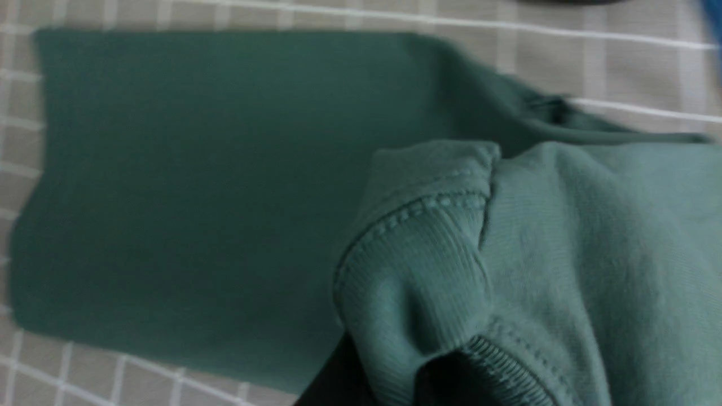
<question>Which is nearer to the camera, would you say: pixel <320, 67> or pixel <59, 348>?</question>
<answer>pixel <320, 67></answer>
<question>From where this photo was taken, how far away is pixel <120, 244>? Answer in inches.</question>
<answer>15.0</answer>
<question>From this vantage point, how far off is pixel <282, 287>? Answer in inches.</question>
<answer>13.2</answer>
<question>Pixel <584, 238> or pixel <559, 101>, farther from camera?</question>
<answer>pixel <559, 101></answer>
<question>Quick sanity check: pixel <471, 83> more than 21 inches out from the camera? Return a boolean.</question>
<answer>false</answer>
